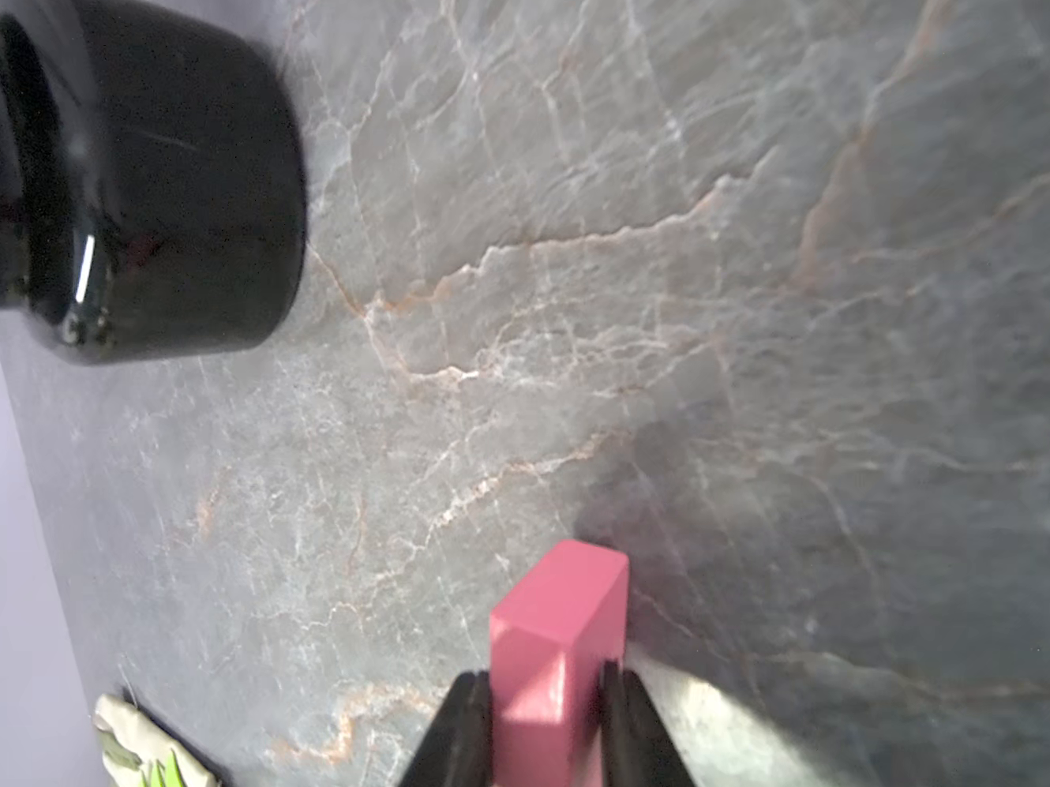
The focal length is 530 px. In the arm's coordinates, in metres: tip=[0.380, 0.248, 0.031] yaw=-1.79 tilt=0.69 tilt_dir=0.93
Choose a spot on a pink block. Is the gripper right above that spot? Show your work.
Pink block: pixel (560, 600)
Spot straight below the gripper: (542, 710)
Gap right in the image ≈ 0.004 m
Gap up in the image ≈ 0.021 m
Image right, in the arm's axes = (cos(yaw), sin(yaw)) = (cos(-1.79), sin(-1.79)) = (-0.217, -0.976)
Image up, in the arm's axes = (-sin(yaw), cos(yaw)) = (0.976, -0.217)
Move = gap right · image right + gap up · image up = 0.004 · (-0.217, -0.976) + 0.021 · (0.976, -0.217) = (0.020, -0.008) m
Target = tip + move = (0.380, 0.248) + (0.020, -0.008) = (0.400, 0.240) m
Distance to move = √(0.020² + (-0.008)²) = 0.022 m
Lined up (within 0.02 m)? 0.022 ≥ 0.02, so no
